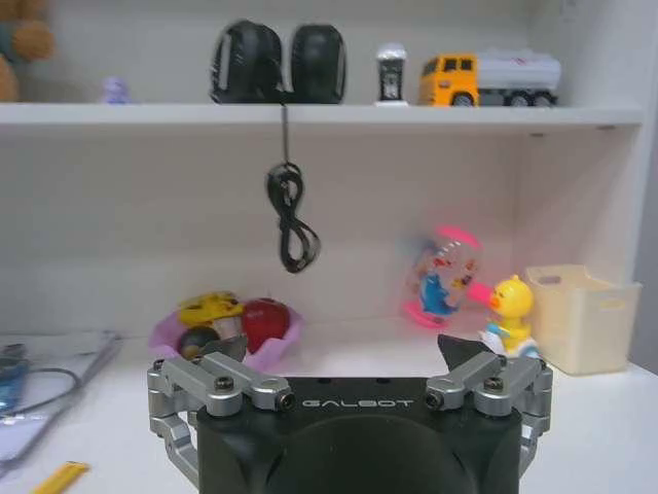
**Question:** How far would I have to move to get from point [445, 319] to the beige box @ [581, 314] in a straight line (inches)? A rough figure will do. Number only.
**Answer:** 8

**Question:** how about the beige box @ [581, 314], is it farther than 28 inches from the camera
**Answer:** no

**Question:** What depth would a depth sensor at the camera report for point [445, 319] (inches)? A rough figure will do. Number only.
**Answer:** 27

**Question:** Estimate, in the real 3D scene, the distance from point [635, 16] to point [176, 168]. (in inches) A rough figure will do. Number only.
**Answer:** 26

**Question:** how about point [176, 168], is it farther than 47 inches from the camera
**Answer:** no

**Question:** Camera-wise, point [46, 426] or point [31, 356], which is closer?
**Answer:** point [46, 426]

